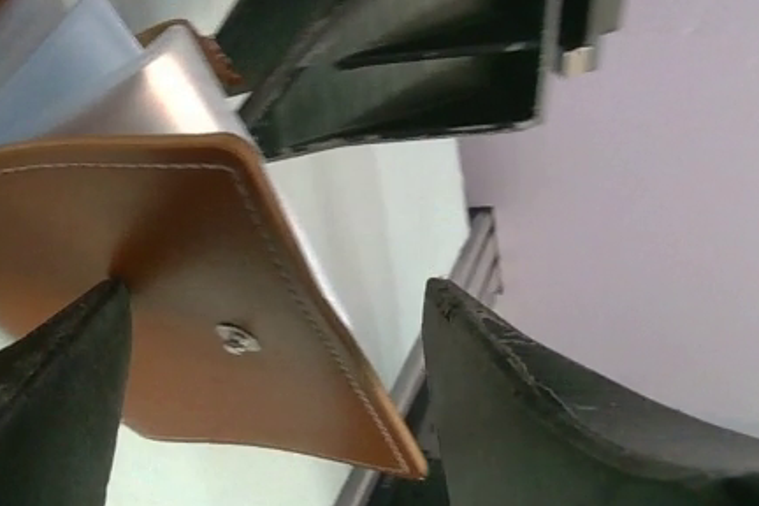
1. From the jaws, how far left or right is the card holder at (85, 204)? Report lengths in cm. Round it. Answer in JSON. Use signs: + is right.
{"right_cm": -3}
